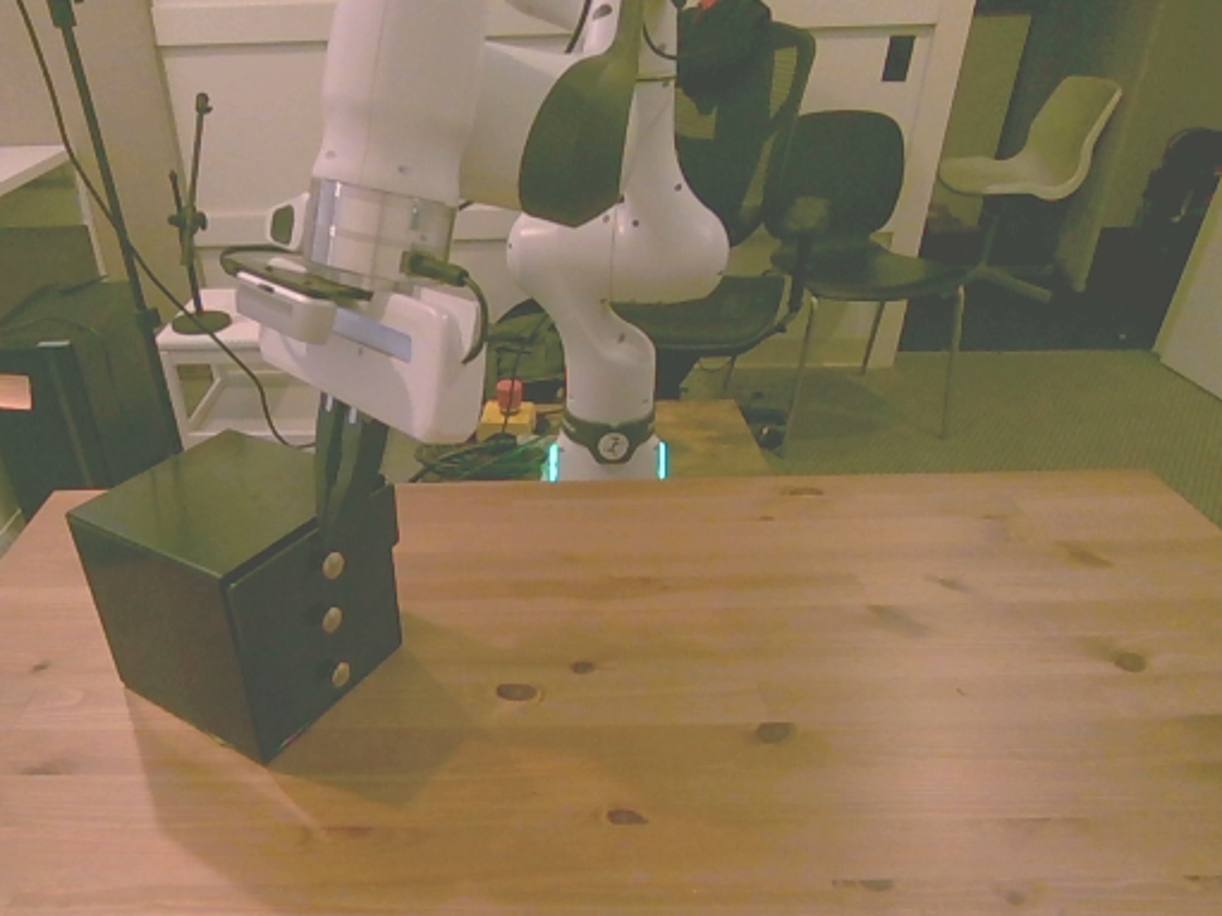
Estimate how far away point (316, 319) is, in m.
0.590
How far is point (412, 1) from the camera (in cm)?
47.7
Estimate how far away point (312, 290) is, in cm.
58.4
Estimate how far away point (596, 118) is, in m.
0.546
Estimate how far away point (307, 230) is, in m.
0.541
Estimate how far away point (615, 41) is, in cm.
59.0
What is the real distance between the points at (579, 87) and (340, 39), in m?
0.143
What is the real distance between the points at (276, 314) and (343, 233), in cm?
11.9
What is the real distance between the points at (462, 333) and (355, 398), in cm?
9.1
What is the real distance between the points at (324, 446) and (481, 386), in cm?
13.4
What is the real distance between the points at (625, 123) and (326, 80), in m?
0.176
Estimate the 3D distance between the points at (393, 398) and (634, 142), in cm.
21.9
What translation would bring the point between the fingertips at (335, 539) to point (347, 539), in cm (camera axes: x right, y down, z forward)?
0.9, 0.0, -0.4
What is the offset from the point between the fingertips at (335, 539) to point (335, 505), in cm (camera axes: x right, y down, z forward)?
0.3, -2.1, -2.3
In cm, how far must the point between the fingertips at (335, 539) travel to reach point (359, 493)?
4.1
